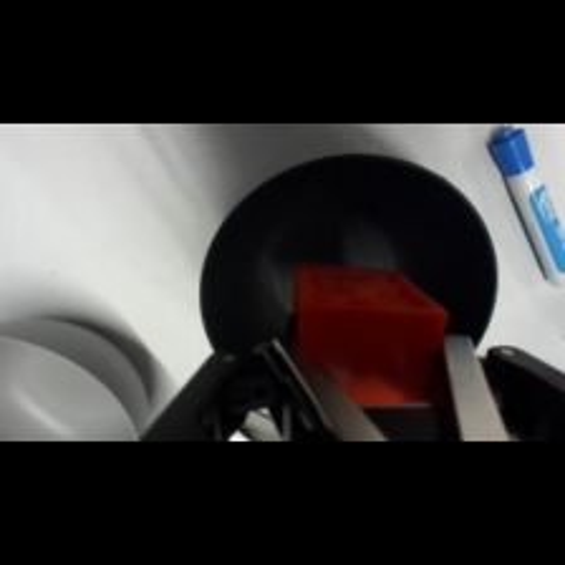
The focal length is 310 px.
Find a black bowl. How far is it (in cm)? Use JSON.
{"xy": [356, 210], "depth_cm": 21.5}
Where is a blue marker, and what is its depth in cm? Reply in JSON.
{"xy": [510, 150], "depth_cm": 19.0}
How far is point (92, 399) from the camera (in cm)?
29.0
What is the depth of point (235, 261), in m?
0.20
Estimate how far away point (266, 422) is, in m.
0.29
